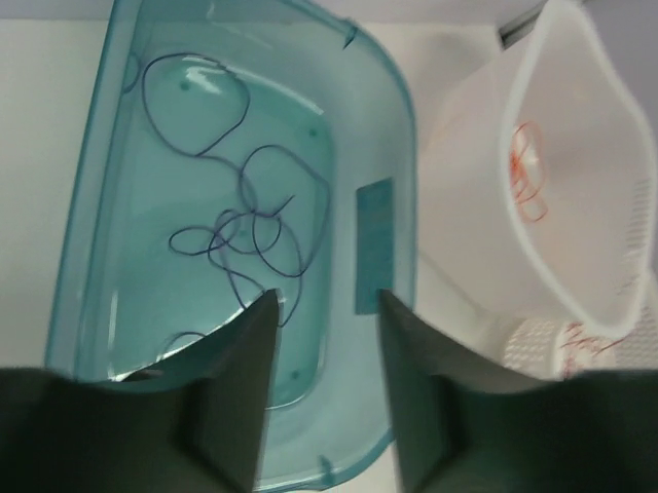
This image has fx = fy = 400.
Operator: Is the perforated white basket at (547, 349) still farther away than 30 centimetres along the line the tool tip is pointing? Write 1 for yes and 0 for no.
Robot: 0
Operator: Whether the perforated white basket at (547, 349) is to the gripper's right. Write 1 for yes and 0 for no.
Robot: 1
